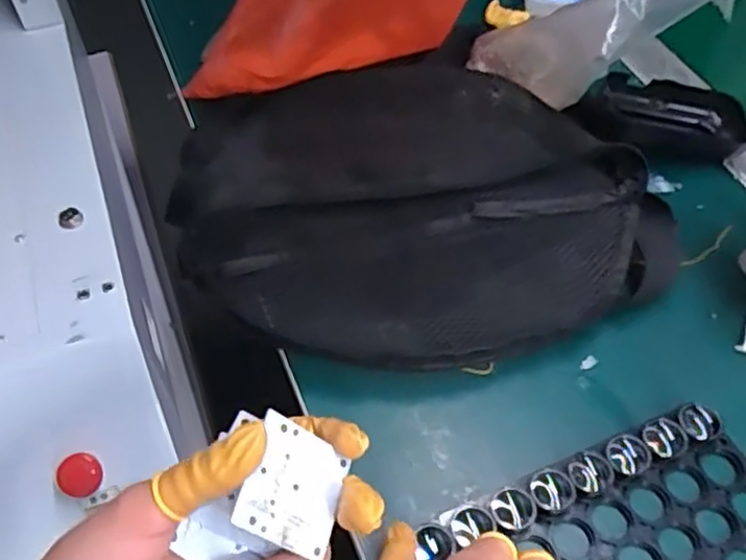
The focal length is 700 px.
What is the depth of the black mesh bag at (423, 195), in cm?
46.9
